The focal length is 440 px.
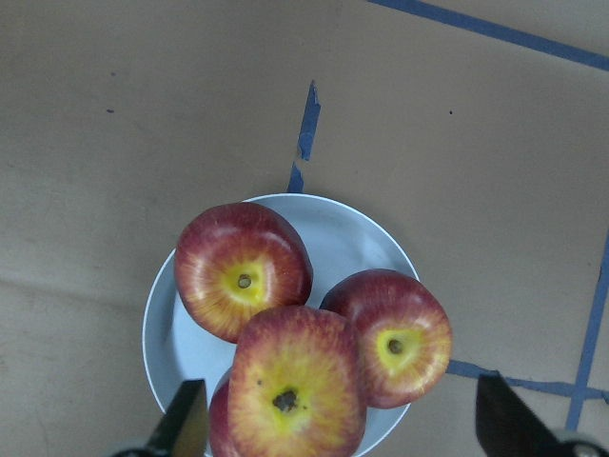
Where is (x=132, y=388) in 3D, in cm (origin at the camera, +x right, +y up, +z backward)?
(-11.7, -10.8, -29.0)

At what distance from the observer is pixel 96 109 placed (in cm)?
28.2

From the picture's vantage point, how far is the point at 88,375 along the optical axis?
28.7 cm

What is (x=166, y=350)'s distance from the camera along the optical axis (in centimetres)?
28.3

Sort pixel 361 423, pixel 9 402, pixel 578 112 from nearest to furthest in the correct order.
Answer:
pixel 361 423
pixel 9 402
pixel 578 112

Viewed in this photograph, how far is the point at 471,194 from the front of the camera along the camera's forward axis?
304 millimetres

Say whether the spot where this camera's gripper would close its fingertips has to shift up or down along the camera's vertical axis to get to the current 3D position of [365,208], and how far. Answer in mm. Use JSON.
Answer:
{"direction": "up", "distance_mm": 71}

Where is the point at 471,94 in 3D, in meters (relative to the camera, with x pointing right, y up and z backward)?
(0.111, 0.090, -0.301)

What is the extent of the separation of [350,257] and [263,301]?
87 mm

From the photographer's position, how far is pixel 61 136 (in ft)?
0.921

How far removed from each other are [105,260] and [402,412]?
0.706 ft

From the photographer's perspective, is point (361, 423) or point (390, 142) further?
point (390, 142)

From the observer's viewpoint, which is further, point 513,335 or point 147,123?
point 513,335

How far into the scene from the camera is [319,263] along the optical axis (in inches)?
11.53

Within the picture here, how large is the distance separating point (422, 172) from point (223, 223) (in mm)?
147

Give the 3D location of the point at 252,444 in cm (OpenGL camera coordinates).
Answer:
(-2.3, -8.5, -17.2)

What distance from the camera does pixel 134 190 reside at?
28.6 centimetres

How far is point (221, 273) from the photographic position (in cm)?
22.2

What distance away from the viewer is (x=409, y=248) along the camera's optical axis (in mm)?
302

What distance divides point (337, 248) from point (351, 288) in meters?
0.052

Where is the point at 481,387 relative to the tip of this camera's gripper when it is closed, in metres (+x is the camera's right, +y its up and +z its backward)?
(0.044, 0.008, 0.018)

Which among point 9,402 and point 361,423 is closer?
point 361,423

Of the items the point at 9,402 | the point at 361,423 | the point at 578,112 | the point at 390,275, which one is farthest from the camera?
the point at 578,112

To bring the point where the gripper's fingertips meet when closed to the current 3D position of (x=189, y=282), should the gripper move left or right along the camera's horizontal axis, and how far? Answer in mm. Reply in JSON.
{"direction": "left", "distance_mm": 72}

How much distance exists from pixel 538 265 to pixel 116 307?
289mm

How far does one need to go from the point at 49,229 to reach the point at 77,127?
6.8 cm

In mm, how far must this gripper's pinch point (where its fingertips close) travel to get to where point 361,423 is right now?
29
